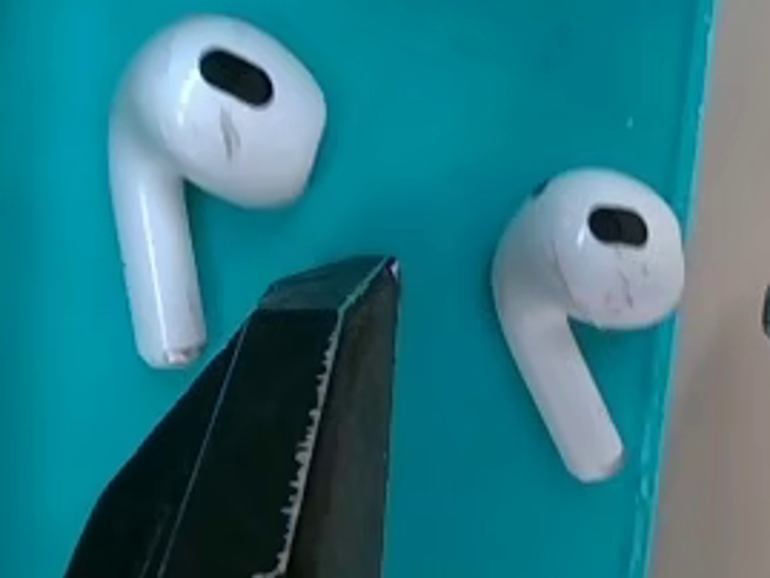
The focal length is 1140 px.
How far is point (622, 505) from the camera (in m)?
0.118
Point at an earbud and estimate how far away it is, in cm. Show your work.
Position in the image: (218, 113)
Opposite edges: (123, 273), (273, 39)
Apparent span = √((273 − 123)² + (273 − 39)²) = 278 px
Real span ≈ 2.5 cm
Depth = focal length × real span ÷ apparent span = 1140 × 2.5 ÷ 278 = 10.3 cm
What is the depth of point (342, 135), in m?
0.107
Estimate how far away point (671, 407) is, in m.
0.118
